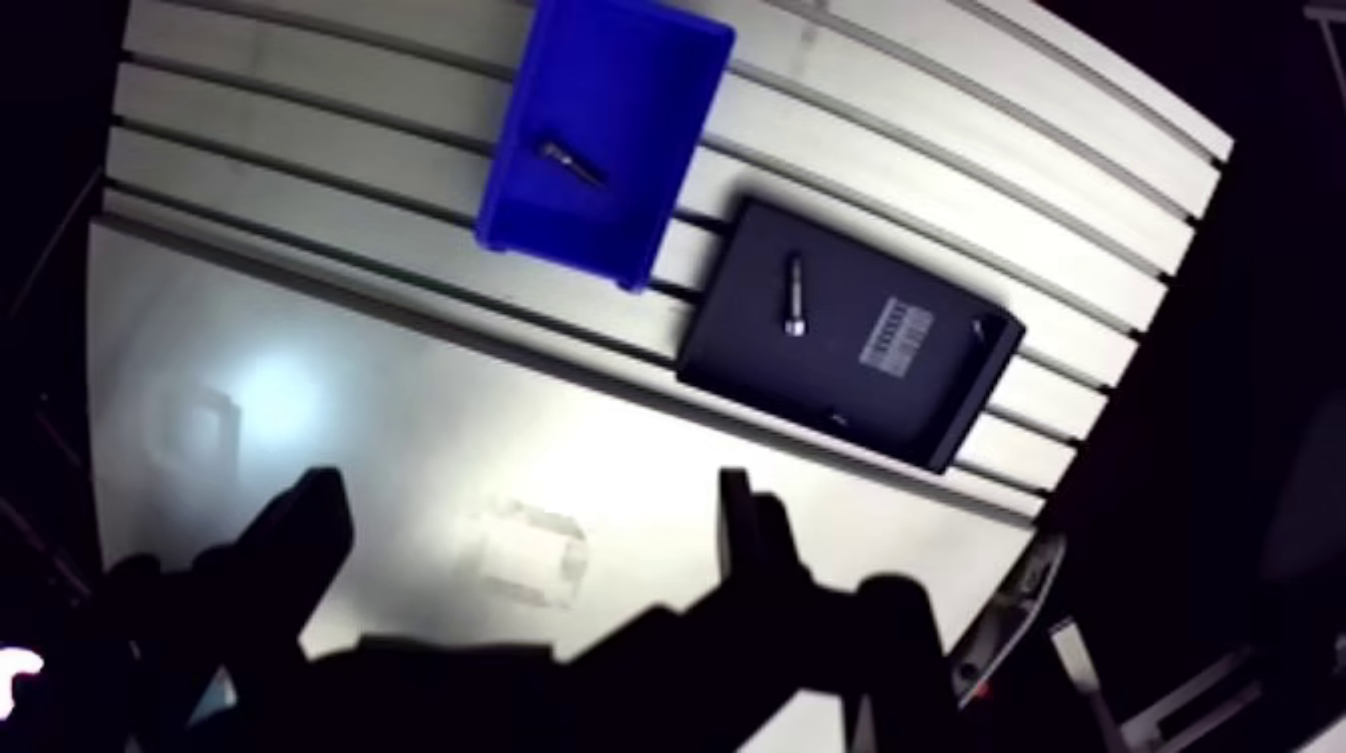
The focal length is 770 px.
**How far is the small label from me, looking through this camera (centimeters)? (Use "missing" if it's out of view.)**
50.6 centimeters

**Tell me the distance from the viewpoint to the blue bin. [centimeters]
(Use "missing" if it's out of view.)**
44.9 centimeters

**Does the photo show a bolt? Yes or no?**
Yes

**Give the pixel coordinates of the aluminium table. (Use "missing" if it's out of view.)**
(301, 179)

